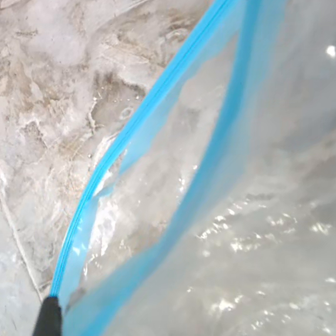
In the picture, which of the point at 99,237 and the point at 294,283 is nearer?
the point at 294,283

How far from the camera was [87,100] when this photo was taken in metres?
0.227

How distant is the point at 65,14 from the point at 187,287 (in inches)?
6.14

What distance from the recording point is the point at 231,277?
21.6cm

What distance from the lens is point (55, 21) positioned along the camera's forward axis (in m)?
0.224

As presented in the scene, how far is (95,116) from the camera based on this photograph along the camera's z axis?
22.6 cm

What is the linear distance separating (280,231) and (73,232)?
0.111 meters

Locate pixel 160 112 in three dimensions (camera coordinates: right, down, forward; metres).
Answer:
(-0.005, -0.027, 0.211)

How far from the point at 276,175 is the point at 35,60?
148mm

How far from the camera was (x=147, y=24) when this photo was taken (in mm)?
207

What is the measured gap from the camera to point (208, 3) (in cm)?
19.6

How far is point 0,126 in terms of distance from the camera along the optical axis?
0.252 meters

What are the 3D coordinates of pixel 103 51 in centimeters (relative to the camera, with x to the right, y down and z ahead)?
(-3.6, -6.2, 21.8)

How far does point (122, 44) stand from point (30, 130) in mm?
82

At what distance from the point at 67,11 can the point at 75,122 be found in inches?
2.47

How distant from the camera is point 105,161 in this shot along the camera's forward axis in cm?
22.3

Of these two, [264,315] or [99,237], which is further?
[99,237]

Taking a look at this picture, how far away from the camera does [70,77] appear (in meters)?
0.228

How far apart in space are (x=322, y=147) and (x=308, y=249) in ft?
0.139

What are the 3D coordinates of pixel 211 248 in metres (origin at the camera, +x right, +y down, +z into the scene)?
(0.019, 0.035, 0.217)
